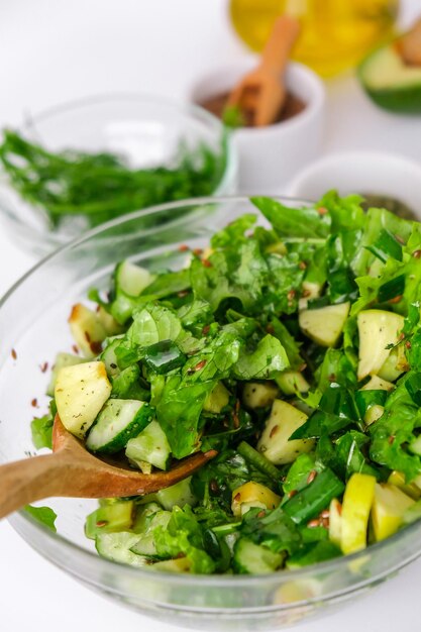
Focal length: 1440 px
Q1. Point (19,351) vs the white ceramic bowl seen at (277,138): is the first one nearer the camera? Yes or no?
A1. yes

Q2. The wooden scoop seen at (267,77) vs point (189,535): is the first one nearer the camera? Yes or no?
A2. no

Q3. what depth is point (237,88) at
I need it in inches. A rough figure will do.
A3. 35 in

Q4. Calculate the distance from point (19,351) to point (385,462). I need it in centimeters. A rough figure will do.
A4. 19 cm

